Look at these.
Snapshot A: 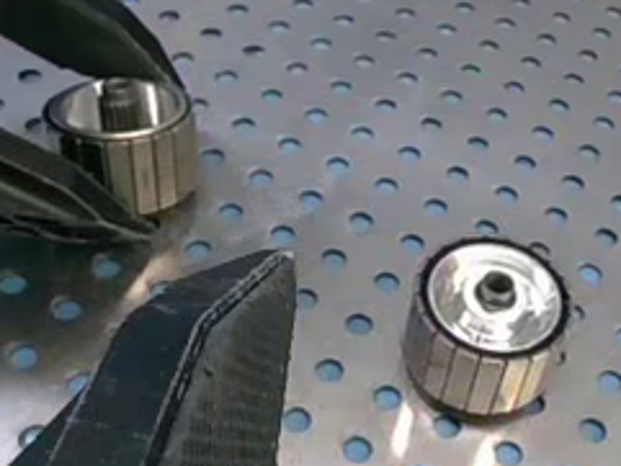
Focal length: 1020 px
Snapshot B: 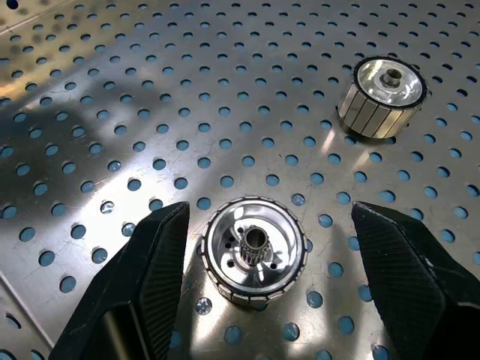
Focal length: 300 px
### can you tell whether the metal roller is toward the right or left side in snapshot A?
right

